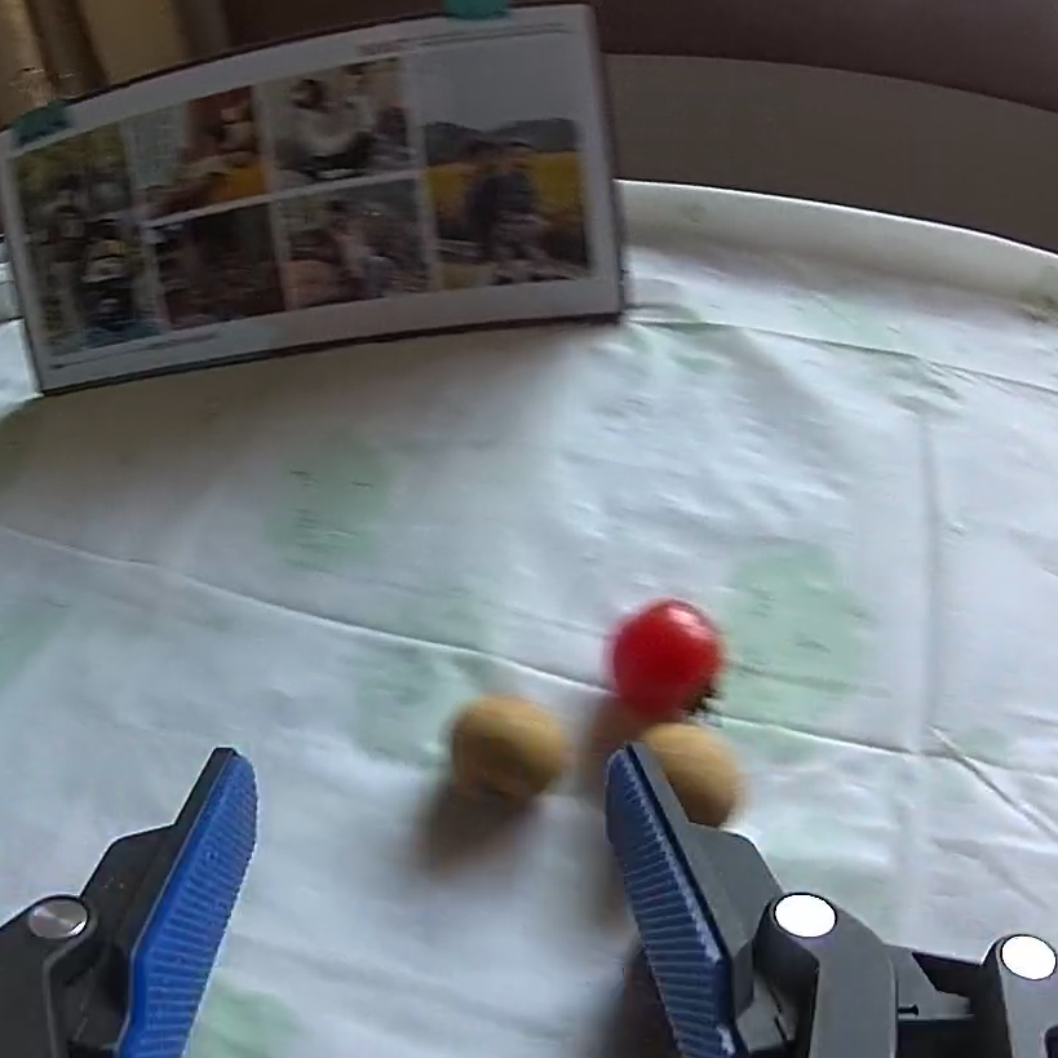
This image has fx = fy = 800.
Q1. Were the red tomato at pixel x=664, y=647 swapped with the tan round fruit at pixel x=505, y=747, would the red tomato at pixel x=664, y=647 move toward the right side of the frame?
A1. no

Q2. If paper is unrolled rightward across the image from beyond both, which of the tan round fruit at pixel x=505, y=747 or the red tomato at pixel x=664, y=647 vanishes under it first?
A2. the tan round fruit

